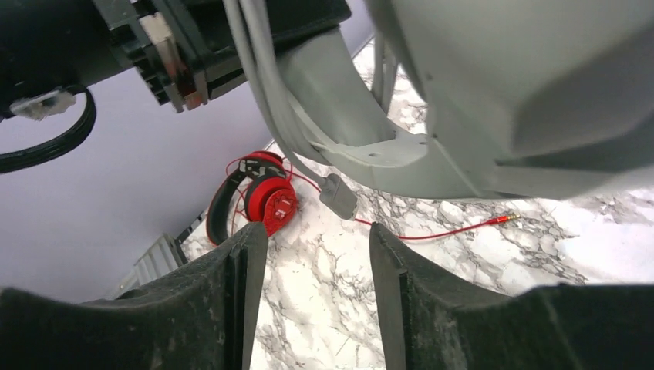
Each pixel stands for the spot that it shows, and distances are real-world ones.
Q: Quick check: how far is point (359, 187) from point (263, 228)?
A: 410 millimeters
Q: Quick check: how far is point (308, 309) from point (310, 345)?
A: 48 millimeters
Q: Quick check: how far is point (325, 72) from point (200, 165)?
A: 607 millimeters
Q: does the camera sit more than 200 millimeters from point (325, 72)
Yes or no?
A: no
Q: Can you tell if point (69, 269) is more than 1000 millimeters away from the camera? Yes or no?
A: no
